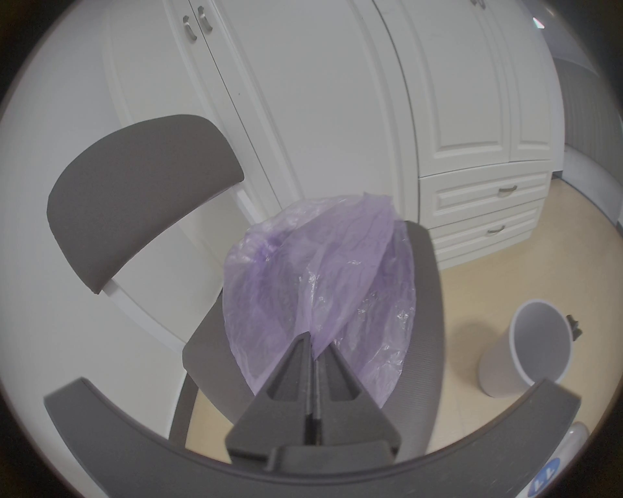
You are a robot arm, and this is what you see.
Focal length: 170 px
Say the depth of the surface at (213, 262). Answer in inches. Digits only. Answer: 24.3
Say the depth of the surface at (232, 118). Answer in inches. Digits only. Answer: 12.6
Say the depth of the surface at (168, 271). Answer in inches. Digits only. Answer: 24.1
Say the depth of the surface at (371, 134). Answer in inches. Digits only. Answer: 13.4
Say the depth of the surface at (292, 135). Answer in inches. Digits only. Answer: 13.8
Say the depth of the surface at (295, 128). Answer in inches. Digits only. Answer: 13.4
